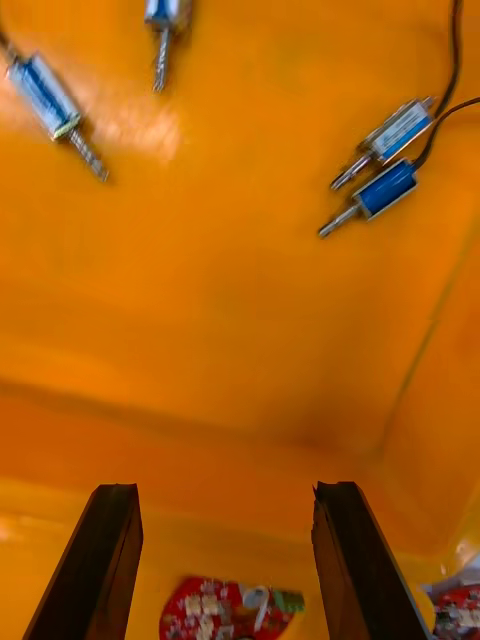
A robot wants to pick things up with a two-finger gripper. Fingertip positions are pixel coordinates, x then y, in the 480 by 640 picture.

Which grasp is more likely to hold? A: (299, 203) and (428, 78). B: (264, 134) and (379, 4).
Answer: A

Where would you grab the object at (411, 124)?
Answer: [[311, 204], [430, 97]]

